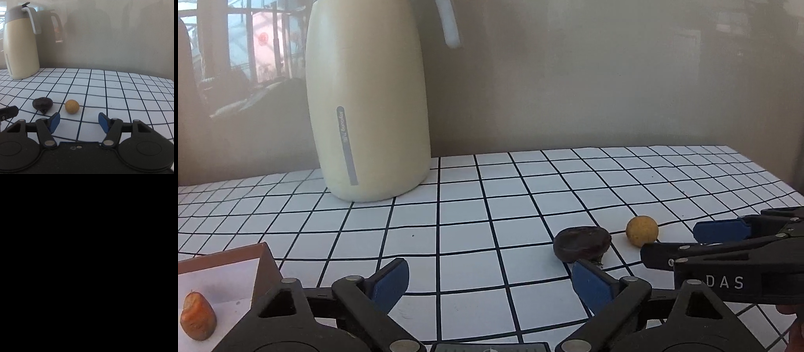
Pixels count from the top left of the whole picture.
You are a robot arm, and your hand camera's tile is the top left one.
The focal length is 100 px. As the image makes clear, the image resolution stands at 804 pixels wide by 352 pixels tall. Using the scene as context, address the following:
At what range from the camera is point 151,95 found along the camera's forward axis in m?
0.239

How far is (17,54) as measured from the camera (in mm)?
254

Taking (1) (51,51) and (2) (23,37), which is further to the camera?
(1) (51,51)

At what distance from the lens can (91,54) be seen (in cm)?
36.9

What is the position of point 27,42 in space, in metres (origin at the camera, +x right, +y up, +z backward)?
(-0.190, 0.149, -0.262)

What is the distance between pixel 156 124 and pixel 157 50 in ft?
1.024

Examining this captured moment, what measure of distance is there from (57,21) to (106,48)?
0.215 meters

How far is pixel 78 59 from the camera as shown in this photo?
1.262 feet

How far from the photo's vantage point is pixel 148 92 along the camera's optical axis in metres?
0.253

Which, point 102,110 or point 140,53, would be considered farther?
point 140,53

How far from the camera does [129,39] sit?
1.041 ft

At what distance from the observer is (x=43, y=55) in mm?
388

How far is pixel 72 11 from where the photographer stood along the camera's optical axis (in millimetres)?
287

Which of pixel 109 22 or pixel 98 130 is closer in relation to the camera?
pixel 98 130

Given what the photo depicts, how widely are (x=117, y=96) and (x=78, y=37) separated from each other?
0.254 m

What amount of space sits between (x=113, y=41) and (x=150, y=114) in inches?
10.81

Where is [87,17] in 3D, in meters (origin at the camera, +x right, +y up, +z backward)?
(0.007, 0.252, -0.296)
